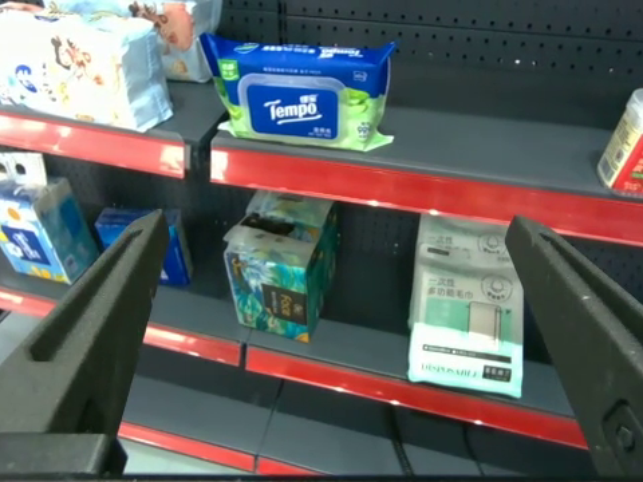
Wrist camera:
Please identify which of the surface at x=326, y=267 and the teal box at x=279, y=261 is nearest the camera. Tell me briefly.
It's the teal box at x=279, y=261.

For this image, is the camera closer to the surface at x=456, y=237 or not, when compared with the surface at x=144, y=130? Write 1 for yes and 0 for no.
0

What depth would a depth sensor at the camera report for the surface at x=358, y=218 in mm? A rough figure will do. Tell me briefly.
Approximately 872 mm.

What distance separates the surface at x=6, y=95 from the camera in mm? A rough figure will do. Tell me briefly.
It's roughly 501 mm from the lens.

Please give distance of the teal box at x=279, y=261 from the surface at x=160, y=150. I need it in mm. A rough figure will do. Tell me briefly.
It's about 227 mm.

What depth would a depth sensor at the camera report for the surface at x=279, y=103 in mm? A rough figure will do. Tell me briefly.
The camera is 446 mm from the surface at x=279, y=103.

Between the surface at x=144, y=130 and the surface at x=326, y=267, what's the distance in mm? A rough figure will do. Tell me briefly.
Roughly 377 mm.

Please report the distance between the lens and the surface at x=160, y=150. I need it in mm. A rough figure will do. Tell me briefly.
The surface at x=160, y=150 sits about 484 mm away.

